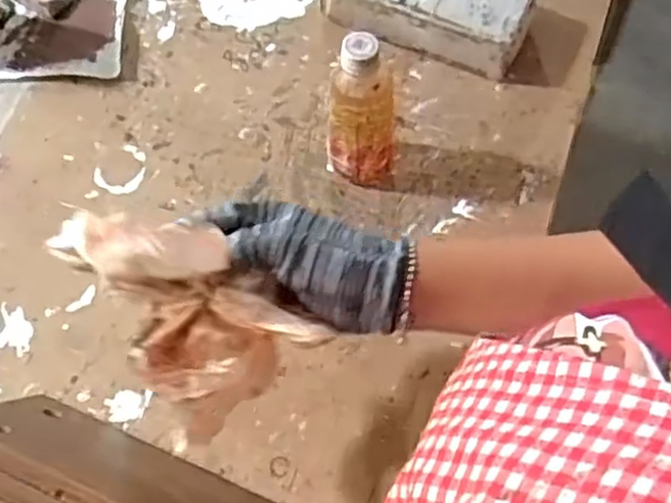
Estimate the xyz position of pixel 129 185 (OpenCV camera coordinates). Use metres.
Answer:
(-0.201, -0.067, 0.695)

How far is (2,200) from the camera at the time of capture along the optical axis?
687 mm

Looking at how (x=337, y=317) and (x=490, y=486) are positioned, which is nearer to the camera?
(x=490, y=486)

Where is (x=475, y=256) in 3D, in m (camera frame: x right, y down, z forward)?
(0.086, 0.002, 0.430)

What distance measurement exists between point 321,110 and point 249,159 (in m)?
0.09

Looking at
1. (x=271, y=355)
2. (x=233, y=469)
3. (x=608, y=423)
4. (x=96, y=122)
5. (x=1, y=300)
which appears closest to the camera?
(x=608, y=423)

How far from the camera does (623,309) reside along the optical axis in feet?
0.90

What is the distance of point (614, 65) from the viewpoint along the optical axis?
6.545 feet

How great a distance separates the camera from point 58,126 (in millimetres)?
722

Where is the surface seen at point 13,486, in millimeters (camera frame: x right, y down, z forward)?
(-201, 145, 470)

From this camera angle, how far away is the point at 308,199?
68.0 centimetres

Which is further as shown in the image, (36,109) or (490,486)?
(36,109)

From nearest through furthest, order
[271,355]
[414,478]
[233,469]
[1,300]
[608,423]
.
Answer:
1. [608,423]
2. [414,478]
3. [271,355]
4. [233,469]
5. [1,300]

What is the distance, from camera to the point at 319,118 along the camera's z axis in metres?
0.73

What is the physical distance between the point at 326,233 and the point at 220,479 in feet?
0.83

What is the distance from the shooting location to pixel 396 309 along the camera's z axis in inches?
16.66

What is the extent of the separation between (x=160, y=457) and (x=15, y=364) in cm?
15.9

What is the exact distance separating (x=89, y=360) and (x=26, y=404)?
7.1 centimetres

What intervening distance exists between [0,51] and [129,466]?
48.8cm

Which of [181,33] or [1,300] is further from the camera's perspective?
[181,33]

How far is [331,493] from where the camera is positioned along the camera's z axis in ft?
1.86

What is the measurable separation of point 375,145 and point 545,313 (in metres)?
0.26

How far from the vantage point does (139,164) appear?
27.73 inches
